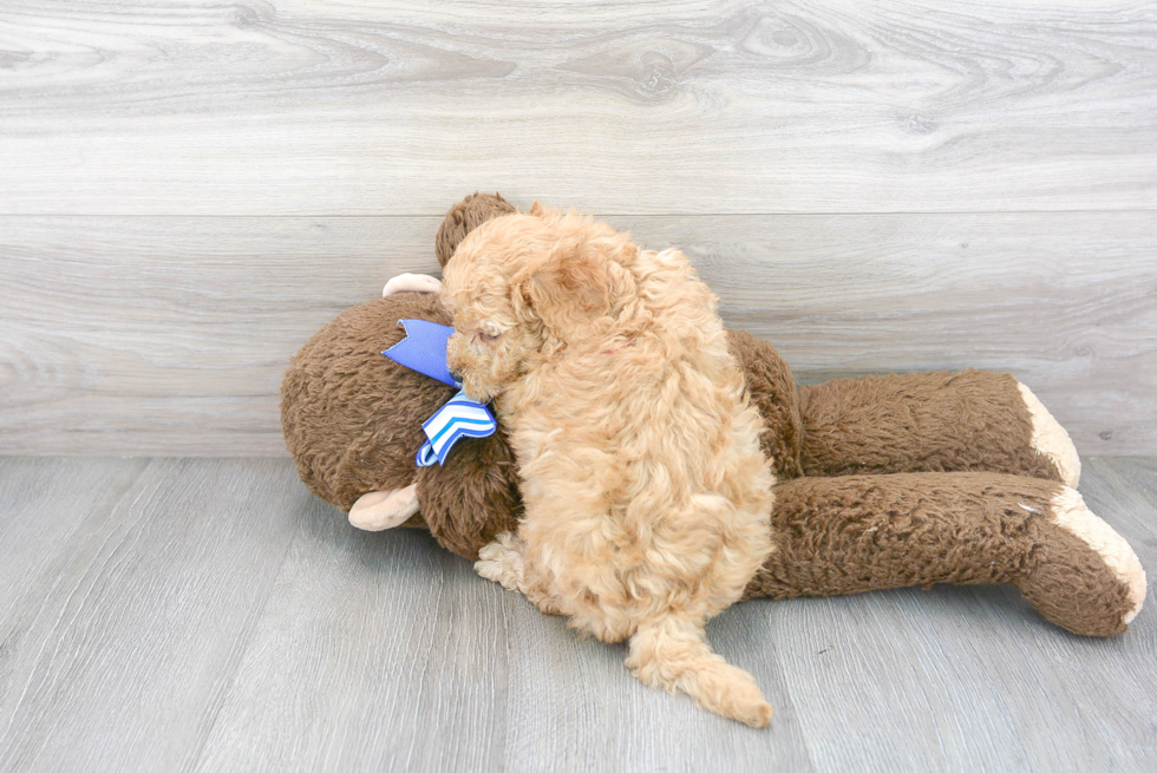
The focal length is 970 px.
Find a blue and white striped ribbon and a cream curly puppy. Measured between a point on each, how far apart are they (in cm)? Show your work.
Blue and white striped ribbon: pixel (453, 428), depth ≈ 59.3 cm
Cream curly puppy: pixel (615, 441), depth ≈ 55.2 cm
Difference across the image ≈ 9.7 cm
Depth difference = 59.3 - 55.2 = 4.1 cm
Straight-line distance = √(difference across the image² + depth difference²) = √(9.7² + 4.1²) = 10.5 cm
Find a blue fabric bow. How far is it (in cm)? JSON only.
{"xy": [458, 406], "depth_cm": 59.8}
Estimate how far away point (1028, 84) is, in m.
0.690
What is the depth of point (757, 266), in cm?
73.0
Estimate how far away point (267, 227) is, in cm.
71.9
